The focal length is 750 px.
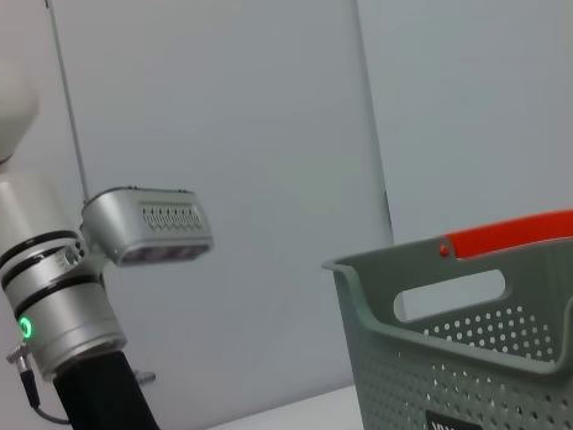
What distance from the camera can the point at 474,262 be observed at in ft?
2.076

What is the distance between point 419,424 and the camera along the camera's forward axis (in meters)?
0.461

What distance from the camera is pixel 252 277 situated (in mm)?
890

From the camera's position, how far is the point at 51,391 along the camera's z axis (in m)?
0.811

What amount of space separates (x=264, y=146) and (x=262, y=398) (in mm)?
298

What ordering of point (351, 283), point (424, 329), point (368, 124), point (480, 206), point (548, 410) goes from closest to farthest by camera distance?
point (548, 410)
point (351, 283)
point (424, 329)
point (480, 206)
point (368, 124)

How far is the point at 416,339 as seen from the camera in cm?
43.5

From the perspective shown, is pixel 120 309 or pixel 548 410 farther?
pixel 120 309

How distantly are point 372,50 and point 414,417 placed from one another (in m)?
0.558

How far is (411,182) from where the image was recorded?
35.03 inches

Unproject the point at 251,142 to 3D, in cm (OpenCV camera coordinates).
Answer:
(-4.2, -8.6, 88.9)

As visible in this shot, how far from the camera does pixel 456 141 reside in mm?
800

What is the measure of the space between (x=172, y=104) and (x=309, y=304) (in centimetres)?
29.0

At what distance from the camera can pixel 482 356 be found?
0.378 meters

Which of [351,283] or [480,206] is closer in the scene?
[351,283]

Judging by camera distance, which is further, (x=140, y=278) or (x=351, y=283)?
(x=140, y=278)

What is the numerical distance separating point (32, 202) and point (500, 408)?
0.360 metres

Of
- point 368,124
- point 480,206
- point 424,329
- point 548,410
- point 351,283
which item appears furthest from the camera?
point 368,124

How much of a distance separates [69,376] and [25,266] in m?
0.084

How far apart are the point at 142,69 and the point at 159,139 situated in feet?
0.261

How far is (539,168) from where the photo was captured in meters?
0.700

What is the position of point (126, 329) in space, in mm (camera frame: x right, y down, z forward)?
(-176, 126, 839)

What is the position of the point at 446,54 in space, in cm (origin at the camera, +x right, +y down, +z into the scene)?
(17.0, -17.1, 79.0)
